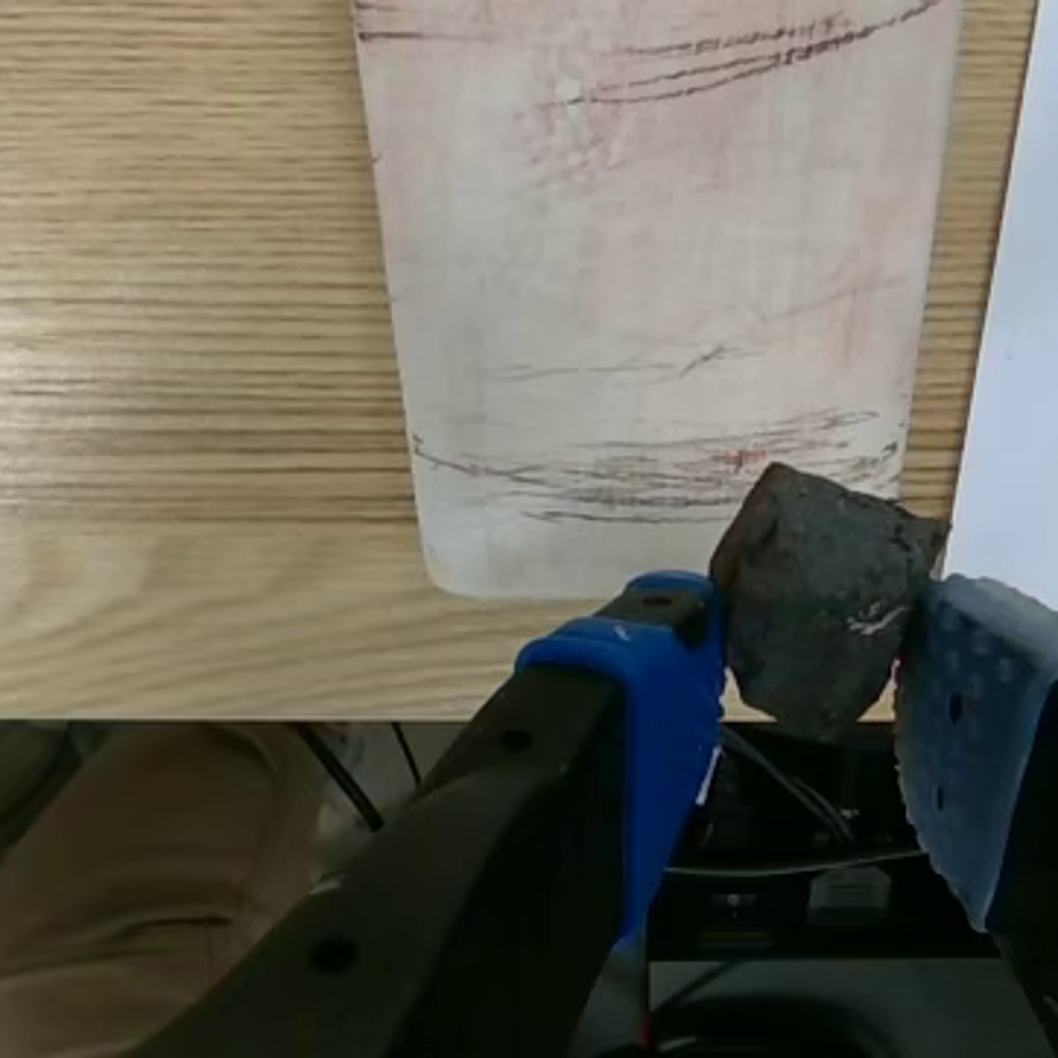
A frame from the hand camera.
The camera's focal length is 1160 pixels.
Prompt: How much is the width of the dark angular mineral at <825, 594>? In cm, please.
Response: 2.3 cm

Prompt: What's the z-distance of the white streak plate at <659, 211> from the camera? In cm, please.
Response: 12.5 cm

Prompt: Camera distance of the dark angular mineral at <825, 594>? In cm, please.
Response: 12.4 cm

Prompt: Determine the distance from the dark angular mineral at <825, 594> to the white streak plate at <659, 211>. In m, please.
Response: 0.045 m

